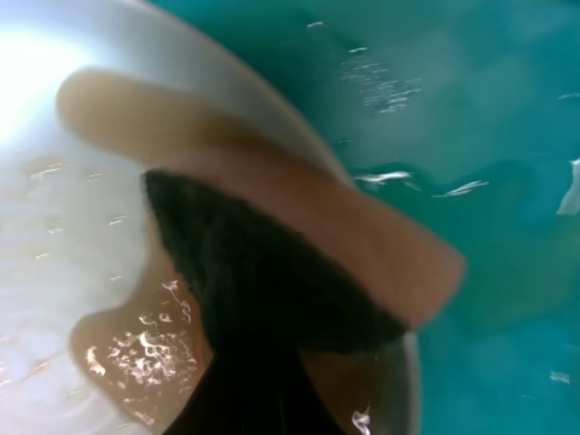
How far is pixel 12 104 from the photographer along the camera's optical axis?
0.082 meters

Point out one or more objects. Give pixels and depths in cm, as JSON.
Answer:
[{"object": "sponge", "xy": [282, 253], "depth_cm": 9.0}]

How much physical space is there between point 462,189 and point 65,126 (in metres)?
0.093

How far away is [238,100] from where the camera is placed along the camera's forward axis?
8.6cm

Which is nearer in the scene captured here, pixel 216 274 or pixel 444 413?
pixel 216 274

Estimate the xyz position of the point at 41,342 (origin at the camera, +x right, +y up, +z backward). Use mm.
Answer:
(-63, -32, -94)

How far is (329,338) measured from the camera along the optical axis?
95 millimetres

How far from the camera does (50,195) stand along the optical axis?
0.087 m

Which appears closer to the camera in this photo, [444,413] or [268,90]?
[268,90]

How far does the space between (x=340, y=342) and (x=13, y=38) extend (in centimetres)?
10.1

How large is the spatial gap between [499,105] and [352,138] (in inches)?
1.33

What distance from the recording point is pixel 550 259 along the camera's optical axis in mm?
102

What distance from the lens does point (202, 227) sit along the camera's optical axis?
89 mm

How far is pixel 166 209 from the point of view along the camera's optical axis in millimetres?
89

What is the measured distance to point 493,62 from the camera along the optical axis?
92mm

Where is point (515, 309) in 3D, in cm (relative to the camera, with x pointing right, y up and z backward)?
(5.7, -2.3, -10.4)

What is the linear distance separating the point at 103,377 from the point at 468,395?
96mm
